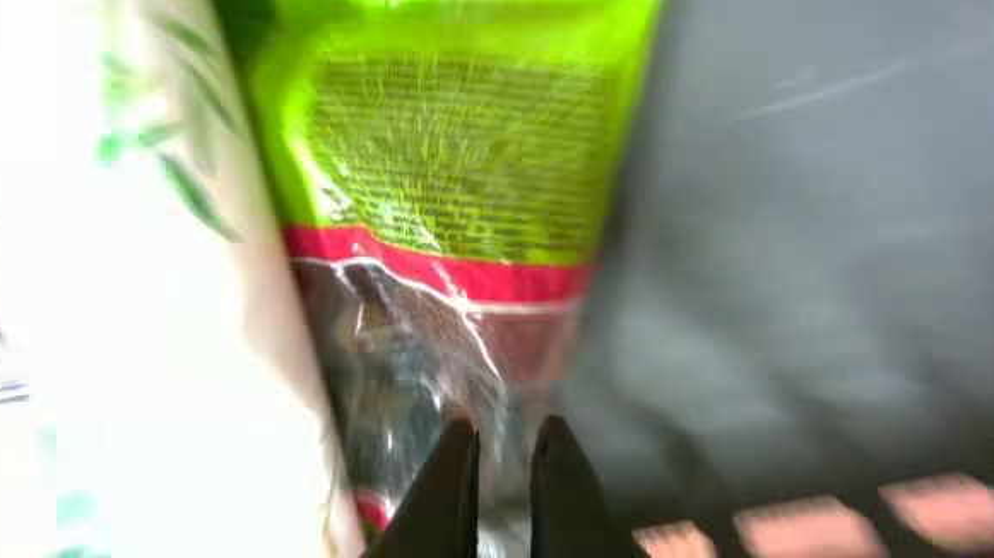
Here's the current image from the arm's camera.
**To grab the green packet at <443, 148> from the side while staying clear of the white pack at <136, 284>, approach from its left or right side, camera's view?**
right

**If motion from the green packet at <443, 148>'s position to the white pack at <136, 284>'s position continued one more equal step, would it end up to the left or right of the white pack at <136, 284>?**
left

